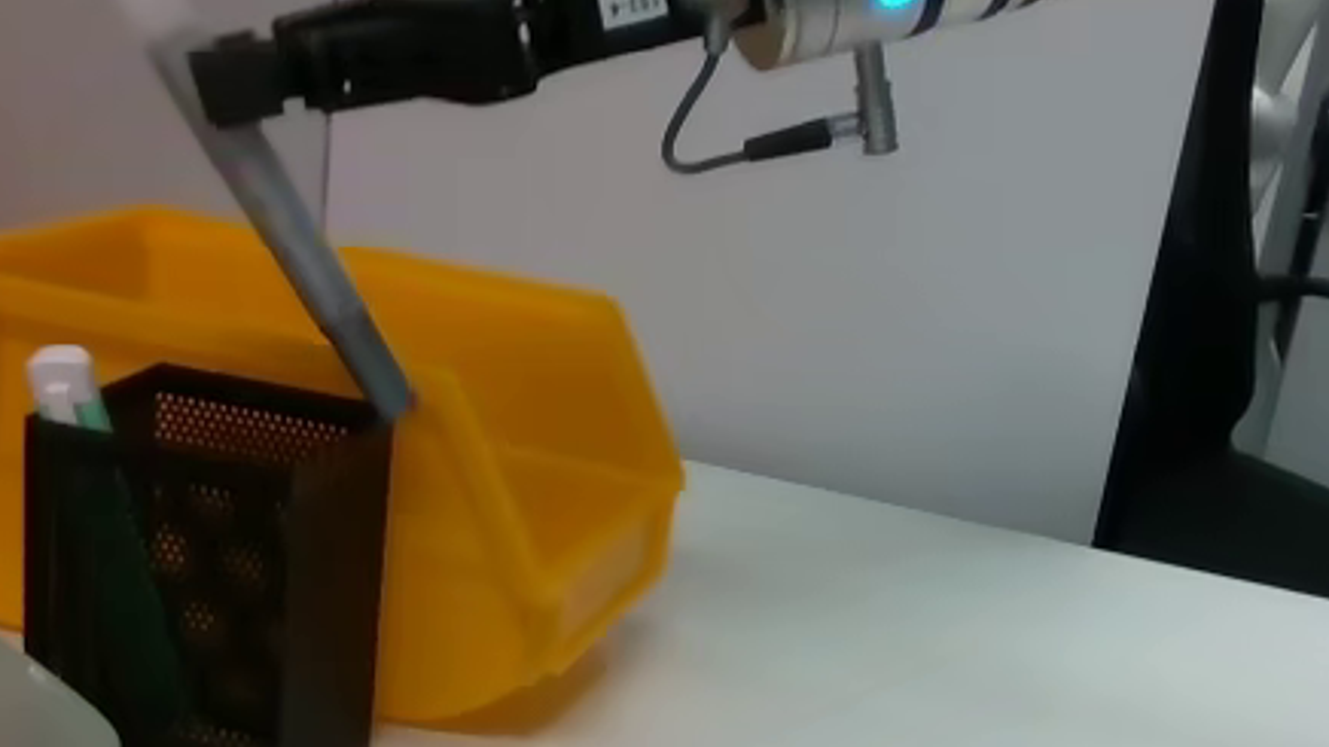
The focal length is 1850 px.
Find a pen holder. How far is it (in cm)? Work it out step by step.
Location: (202, 541)
Edges: (25, 598), (378, 619)
Size in the image = √((378 − 25)² + (619 − 598)²) = 354 px
Physical size ≈ 9.5 cm
Depth = focal length × physical size ÷ size in the image = 1850 × 9.5 ÷ 354 = 49.6 cm
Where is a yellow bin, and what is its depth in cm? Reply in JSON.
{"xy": [541, 474], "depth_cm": 65.8}
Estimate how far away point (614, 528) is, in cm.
60.2
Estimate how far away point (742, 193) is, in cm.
87.7
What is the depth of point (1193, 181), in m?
1.890
